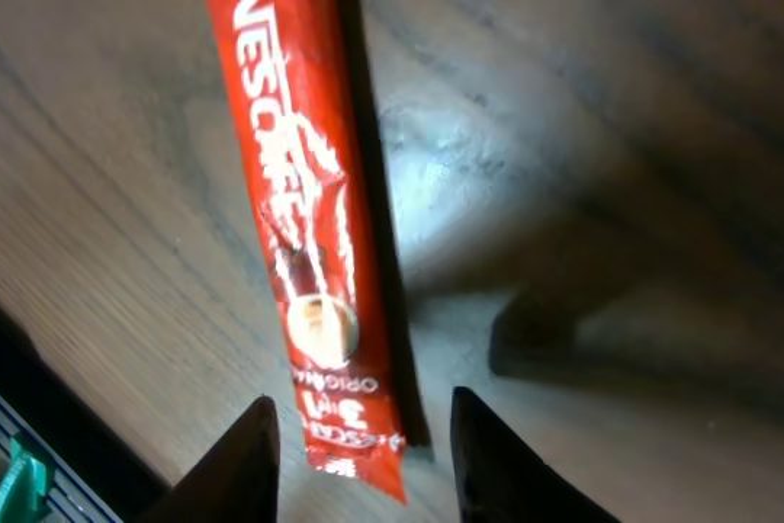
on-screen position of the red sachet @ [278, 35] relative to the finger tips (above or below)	above
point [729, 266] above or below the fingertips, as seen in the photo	above
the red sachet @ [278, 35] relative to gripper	left: 1.4 cm, up: 7.3 cm and forward: 2.3 cm
